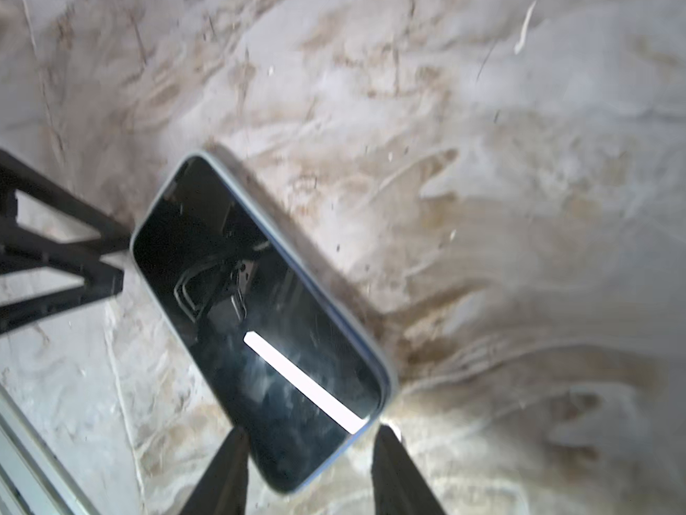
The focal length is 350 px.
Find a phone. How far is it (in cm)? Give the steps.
Position in the image: (288, 359)
Endpoints: (172, 176), (344, 449)
Span in the image = sqrt((344 - 172)^2 + (449 - 176)^2) = 323 px
Actual span ≈ 14.8 cm
Distance = focal length * actual span / span in the image = 350 * 14.8 / 323 = 16.0 cm
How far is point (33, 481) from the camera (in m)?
0.24
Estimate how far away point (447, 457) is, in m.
0.14
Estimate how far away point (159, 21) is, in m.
0.21
